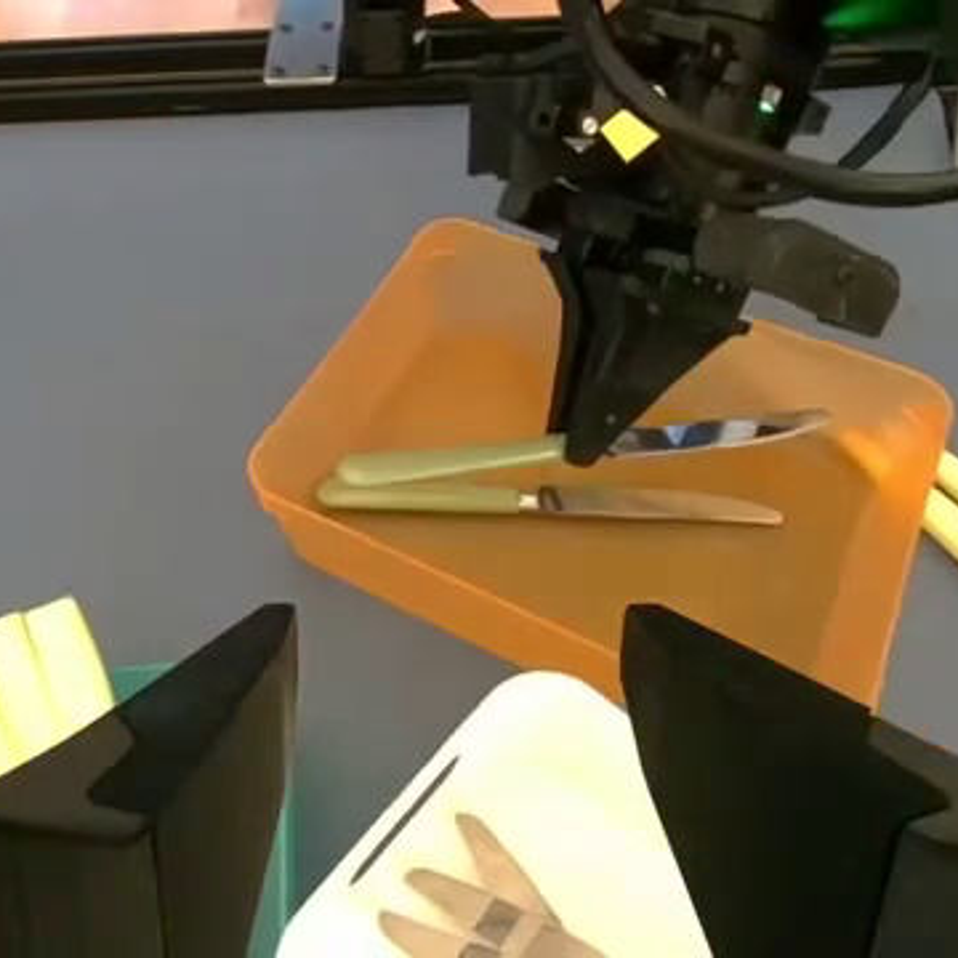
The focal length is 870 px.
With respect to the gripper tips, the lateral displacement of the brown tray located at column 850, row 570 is 206 mm to the right.
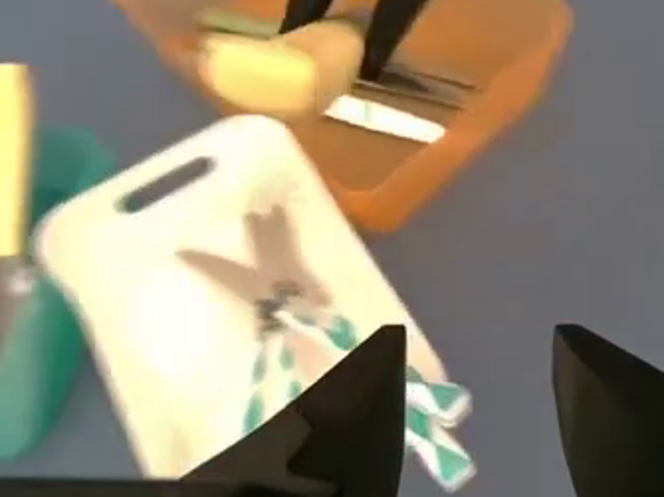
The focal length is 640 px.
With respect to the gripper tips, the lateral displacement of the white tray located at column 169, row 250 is 151 mm to the left.
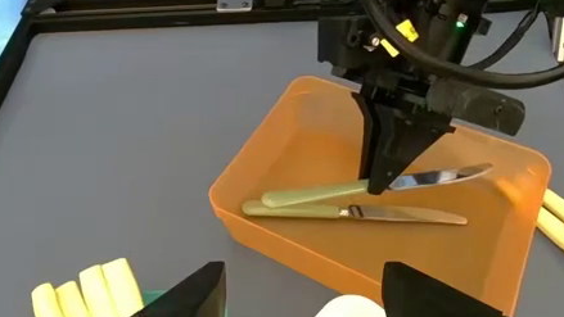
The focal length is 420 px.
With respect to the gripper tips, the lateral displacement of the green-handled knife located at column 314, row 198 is 38 mm to the right.
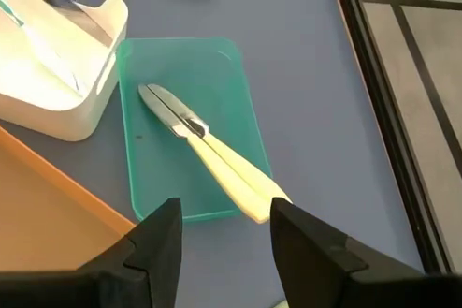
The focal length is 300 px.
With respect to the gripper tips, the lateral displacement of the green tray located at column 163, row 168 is 44 mm to the left.
